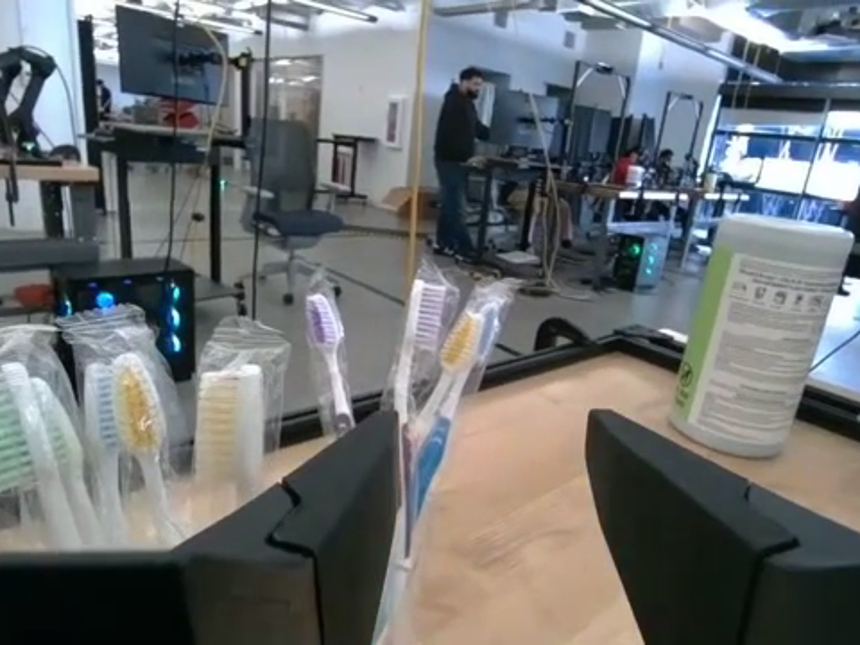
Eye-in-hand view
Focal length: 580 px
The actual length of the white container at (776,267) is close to 21.0 centimetres.
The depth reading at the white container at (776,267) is 48.2 centimetres.
